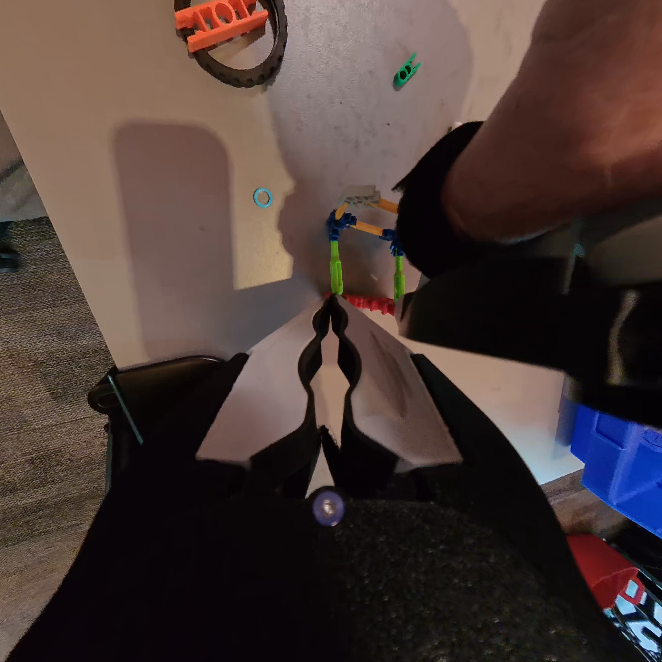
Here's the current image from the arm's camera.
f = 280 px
Measured from the camera, the spot at (421, 597) is 0.041 m away.
Measured from the camera, the spot at (394, 356) is 0.095 m away.
Measured from the camera, the spot at (320, 432) is 0.204 m away.
Measured from the camera, the spot at (550, 373) is 0.248 m away.
Measured from the camera, the spot at (103, 142) is 0.123 m away.
